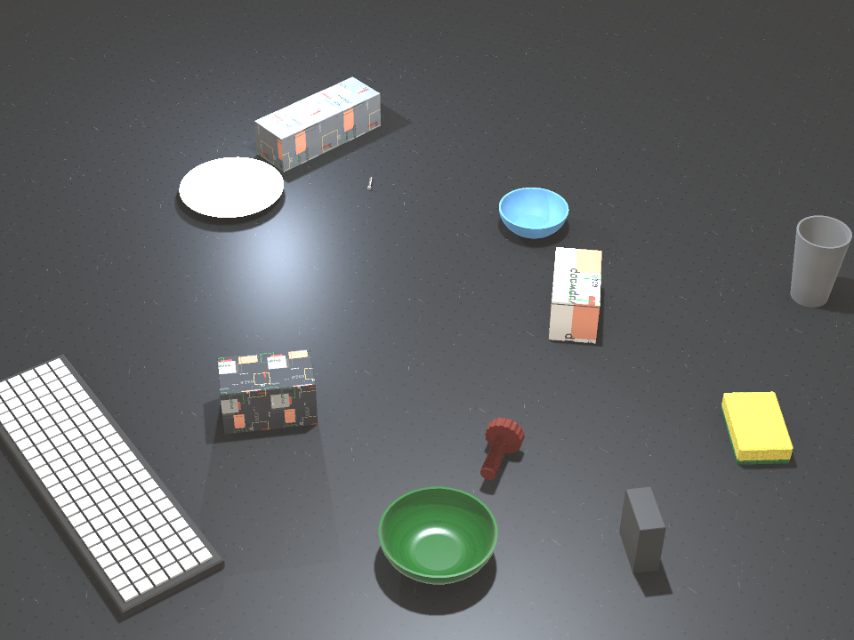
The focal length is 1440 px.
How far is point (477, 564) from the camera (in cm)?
161.8
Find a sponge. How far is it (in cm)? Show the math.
Position in the image: (756, 428)
Edge pixels: (728, 435), (783, 420)
Span in pixels = sqrt((783 - 728)^2 + (435 - 420)^2) = 57 px
Real span ≈ 7.3 cm
Distance from the camera = focal length * real span / span in pixels = 1440 * 7.3 / 57 = 184.4 cm
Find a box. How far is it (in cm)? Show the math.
Position in the image: (267, 391)
Edge pixels: (221, 396), (314, 386)
Span in pixels = sqrt((314 - 221)^2 + (396 - 386)^2) = 94 px
Real span ≈ 11.7 cm
Distance from the camera = focal length * real span / span in pixels = 1440 * 11.7 / 94 = 179.2 cm
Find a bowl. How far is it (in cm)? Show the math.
Position in the image: (533, 212)
Edge pixels: (499, 212), (567, 212)
Span in pixels = 567 - 499 = 68 px
Real span ≈ 10.3 cm
Distance from the camera = focal length * real span / span in pixels = 1440 * 10.3 / 68 = 218.1 cm
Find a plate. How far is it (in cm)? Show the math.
Position in the image: (231, 187)
Edge pixels: (180, 187), (283, 187)
Span in pixels = 283 - 180 = 103 px
Real span ≈ 15.9 cm
Distance from the camera = focal length * real span / span in pixels = 1440 * 15.9 / 103 = 222.3 cm
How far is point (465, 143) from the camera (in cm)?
233.7
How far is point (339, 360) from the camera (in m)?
1.94
